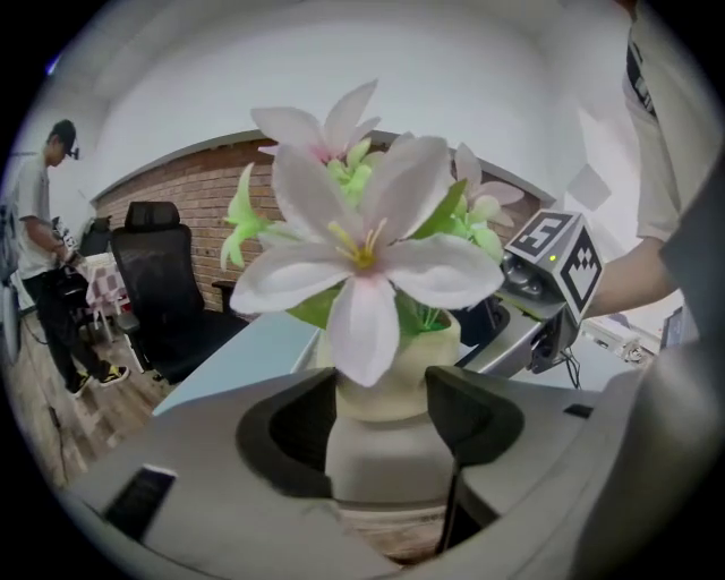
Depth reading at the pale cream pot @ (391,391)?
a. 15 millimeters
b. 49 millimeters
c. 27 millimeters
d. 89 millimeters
d
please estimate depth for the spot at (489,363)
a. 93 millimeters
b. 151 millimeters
a
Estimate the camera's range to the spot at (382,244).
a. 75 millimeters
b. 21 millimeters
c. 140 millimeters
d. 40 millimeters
a
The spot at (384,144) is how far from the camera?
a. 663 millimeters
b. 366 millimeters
a
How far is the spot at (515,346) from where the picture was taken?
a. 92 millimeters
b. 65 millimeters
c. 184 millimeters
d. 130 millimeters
a
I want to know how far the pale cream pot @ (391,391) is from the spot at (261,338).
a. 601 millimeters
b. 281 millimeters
b
